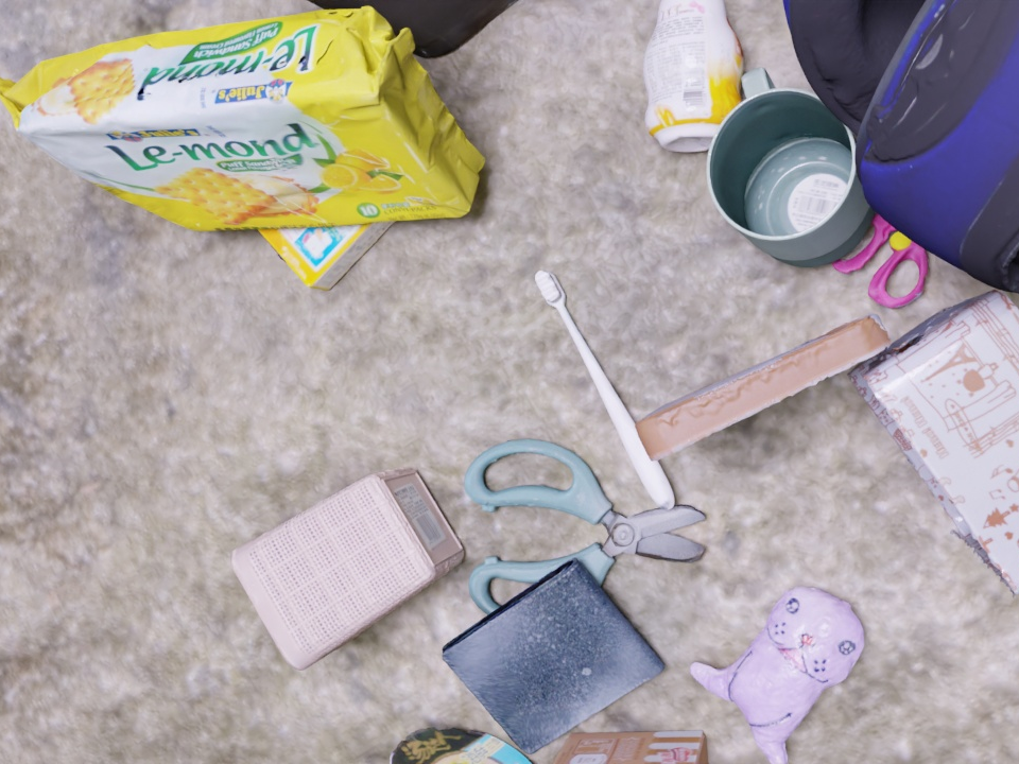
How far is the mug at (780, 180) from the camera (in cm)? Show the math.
Opposite edges: (715, 135), (873, 217)
Actual size ≈ 10.5 cm
Size in the image = √((873 - 715)² + (217 - 135)²) = 178 px
Focal length ≈ 970 px
Depth = focal length × actual size / size in the image = 970 × 10.5 / 178 = 57.2 cm
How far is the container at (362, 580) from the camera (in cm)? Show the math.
Opposite edges: (259, 615), (440, 508)
Actual size ≈ 14.0 cm
Size in the image = √((440 - 259)² + (615 - 508)²) = 210 px
Depth = focal length × actual size / size in the image = 970 × 14.0 / 210 = 64.7 cm
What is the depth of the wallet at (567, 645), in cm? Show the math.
Opposite edges: (483, 705), (623, 612)
Actual size ≈ 11.2 cm
Size in the image = √((623 - 483)² + (705 - 612)²) = 168 px
Depth = focal length × actual size / size in the image = 970 × 11.2 / 168 = 64.7 cm
